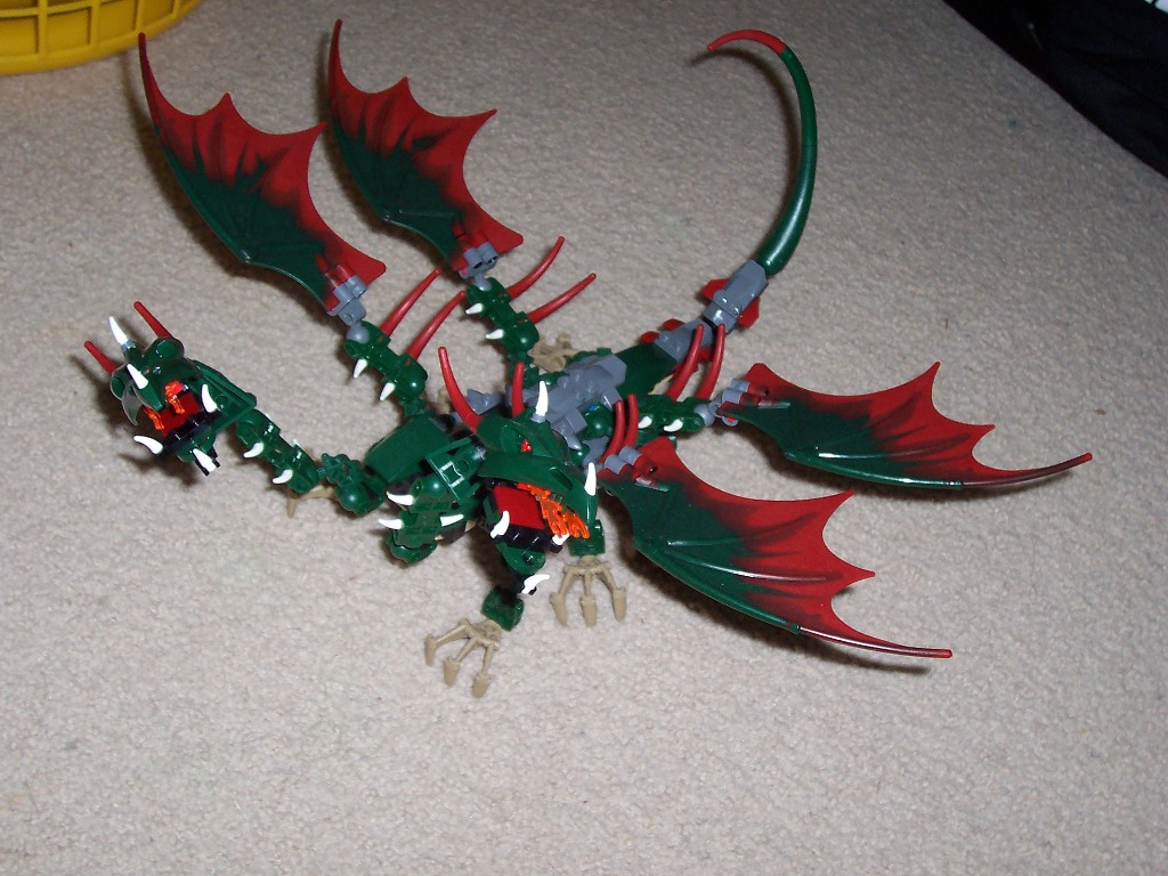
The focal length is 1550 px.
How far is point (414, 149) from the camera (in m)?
0.70
